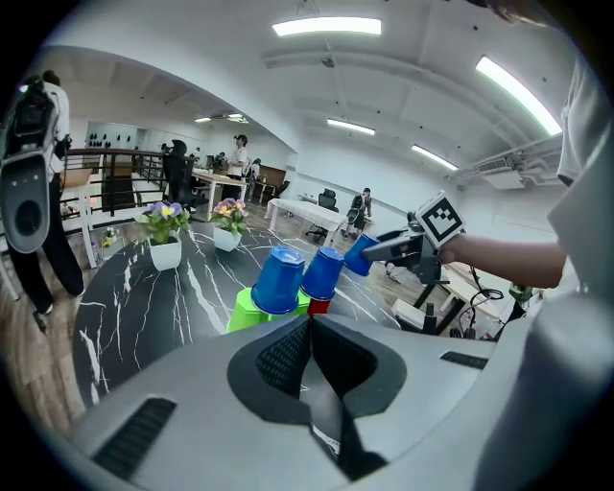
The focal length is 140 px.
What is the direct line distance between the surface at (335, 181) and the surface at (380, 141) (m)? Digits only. 1.85
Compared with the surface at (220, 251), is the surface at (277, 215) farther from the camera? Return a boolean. true
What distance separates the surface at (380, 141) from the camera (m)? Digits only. 3.48
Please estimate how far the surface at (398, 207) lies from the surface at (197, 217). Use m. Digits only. 5.08
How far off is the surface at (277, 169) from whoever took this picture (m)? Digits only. 4.66
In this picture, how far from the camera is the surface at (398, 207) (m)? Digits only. 4.01
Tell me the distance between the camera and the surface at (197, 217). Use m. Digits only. 2.10
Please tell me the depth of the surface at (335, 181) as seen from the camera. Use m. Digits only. 4.38
